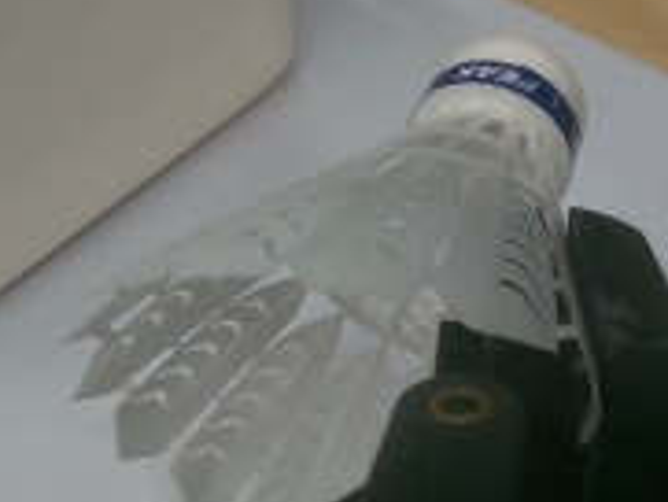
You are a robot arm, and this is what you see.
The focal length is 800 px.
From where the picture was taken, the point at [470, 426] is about 3 in away.
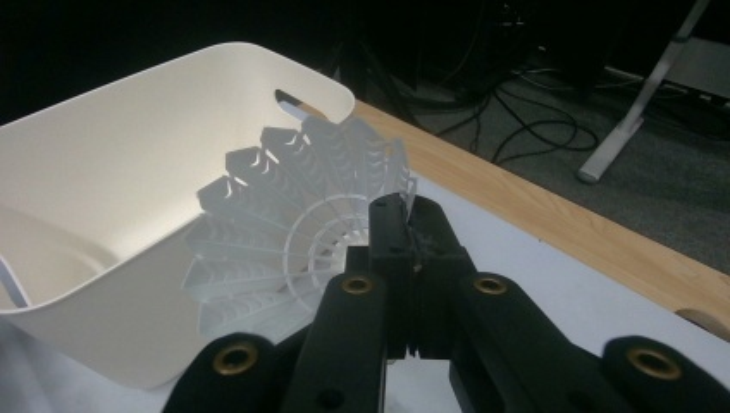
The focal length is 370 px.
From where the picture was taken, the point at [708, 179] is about 53 in away.
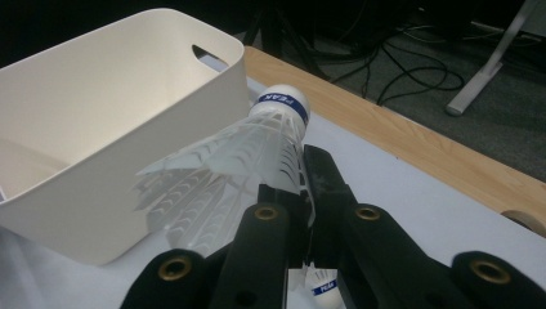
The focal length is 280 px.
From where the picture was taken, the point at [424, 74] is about 59 in away.
